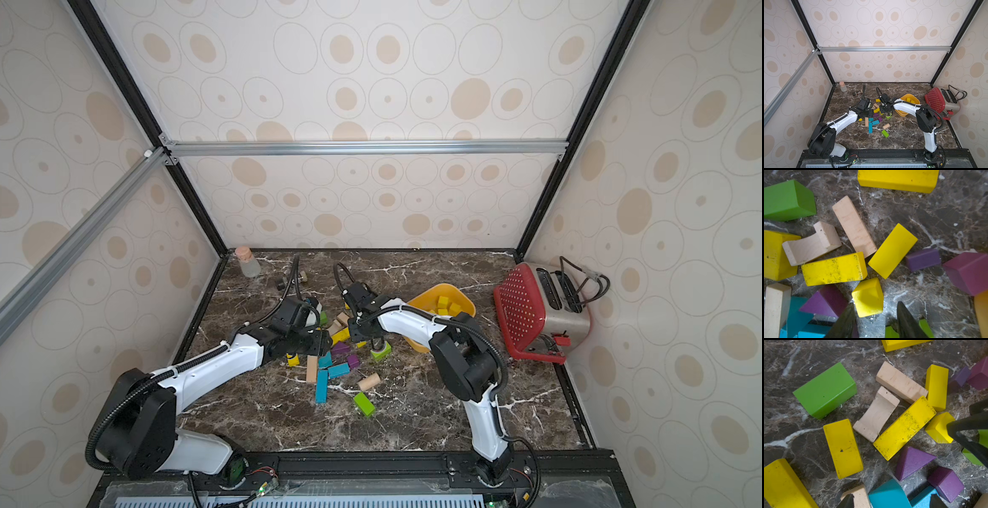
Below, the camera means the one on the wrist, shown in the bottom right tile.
Still short of the shorter bar at pixel (843, 447) after the jaws advance 10 centimeters straight ahead?
No
Still short of the big bar at pixel (786, 496) after the jaws advance 6 centimeters straight ahead?
No
Still short of the long bar at pixel (904, 427) after the jaws advance 6 centimeters straight ahead?
Yes
What side-to-side motion aligns the claw with the big bar at pixel (786, 496), in cm?
Left by 11.4 centimeters
Horizontal and vertical move so the jaws point at the long bar at pixel (904, 427), in cm?
Right by 1.7 centimeters and up by 2.0 centimeters
To grab the shorter bar at pixel (843, 447), do I steer left or right?
Left
As viewed from the wrist camera, by how much is the shorter bar at pixel (843, 447) above or below the gripper's line, in cm?
Up by 1.2 centimeters
